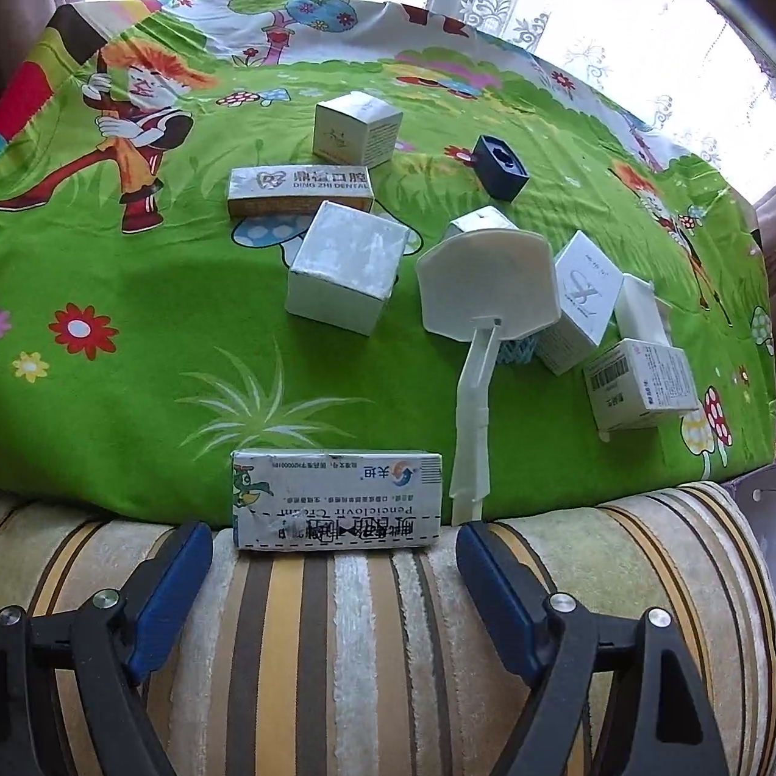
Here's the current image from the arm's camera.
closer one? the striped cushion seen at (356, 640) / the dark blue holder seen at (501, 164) Pretty sure it's the striped cushion.
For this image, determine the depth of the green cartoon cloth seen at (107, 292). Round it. The green cartoon cloth seen at (107, 292) sits about 16 centimeters away.
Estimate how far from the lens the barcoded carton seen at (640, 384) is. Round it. The depth is 14 centimeters.
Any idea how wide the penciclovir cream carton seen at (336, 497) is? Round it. Looks like 3 centimeters.
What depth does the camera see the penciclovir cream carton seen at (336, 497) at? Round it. It's 12 centimeters away.
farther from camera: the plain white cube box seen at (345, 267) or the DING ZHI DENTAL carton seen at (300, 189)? The DING ZHI DENTAL carton is deeper.
